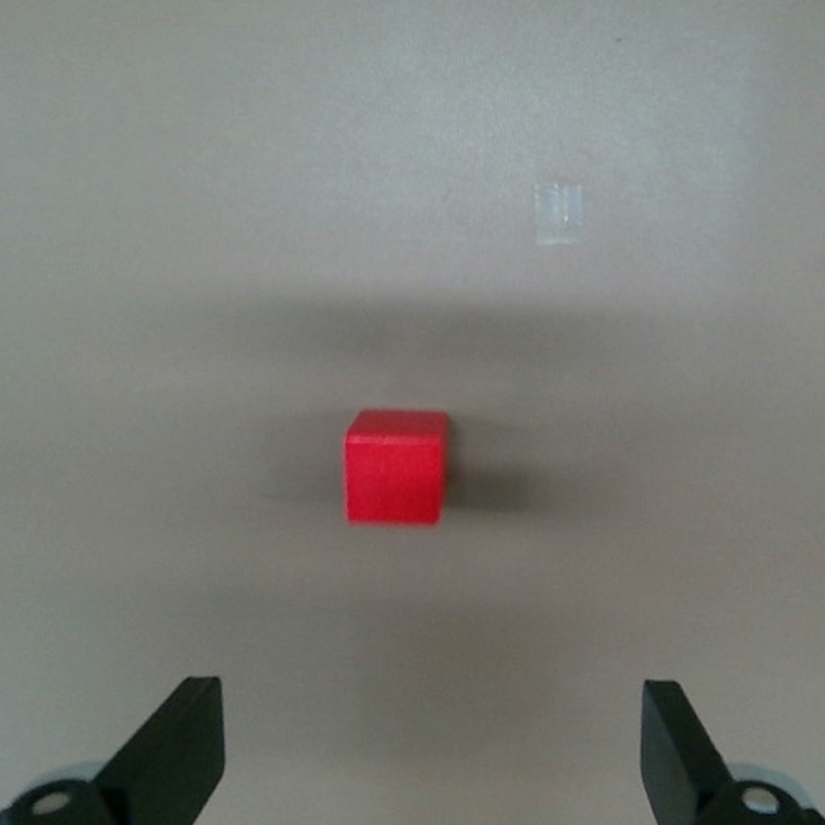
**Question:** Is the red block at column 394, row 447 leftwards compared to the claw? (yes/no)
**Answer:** Yes.

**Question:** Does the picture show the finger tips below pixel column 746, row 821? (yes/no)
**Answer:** No.

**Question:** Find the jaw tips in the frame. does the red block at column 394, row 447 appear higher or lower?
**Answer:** Higher.

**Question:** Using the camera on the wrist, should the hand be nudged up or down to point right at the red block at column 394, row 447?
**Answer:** Up.

